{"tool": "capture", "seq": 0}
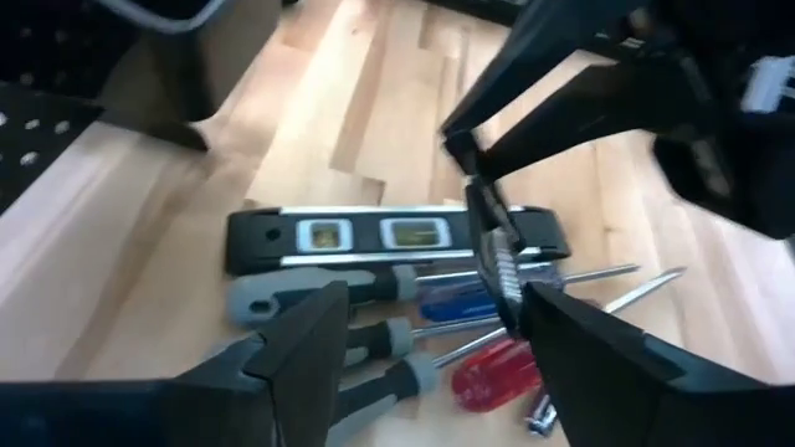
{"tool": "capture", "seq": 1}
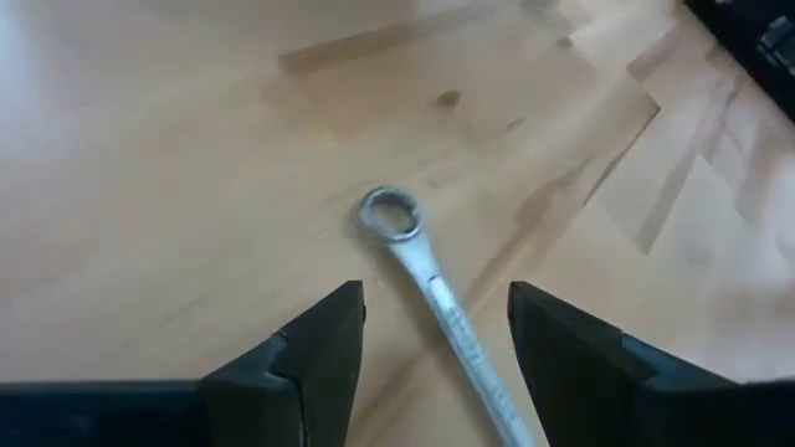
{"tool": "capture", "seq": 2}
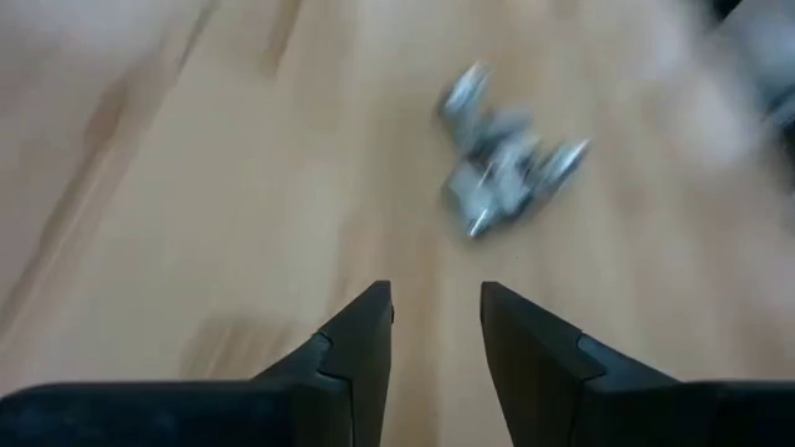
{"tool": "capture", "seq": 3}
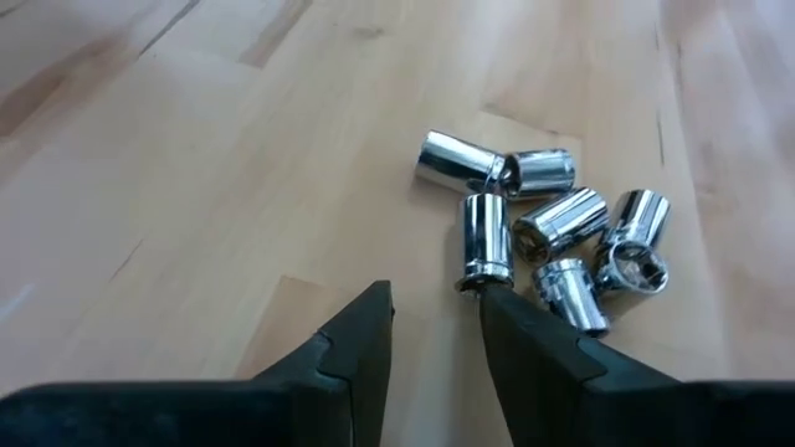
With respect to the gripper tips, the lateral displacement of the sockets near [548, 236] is 0.03 m to the right.
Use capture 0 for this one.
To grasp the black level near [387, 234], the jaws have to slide left.
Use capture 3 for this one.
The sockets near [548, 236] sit 0.12 m from the camera.
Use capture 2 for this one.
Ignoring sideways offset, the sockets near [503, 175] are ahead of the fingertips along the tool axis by 0.11 m.
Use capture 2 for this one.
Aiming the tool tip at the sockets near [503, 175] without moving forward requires 0.04 m to the right and 0.01 m up.
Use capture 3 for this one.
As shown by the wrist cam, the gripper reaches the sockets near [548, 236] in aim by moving up.
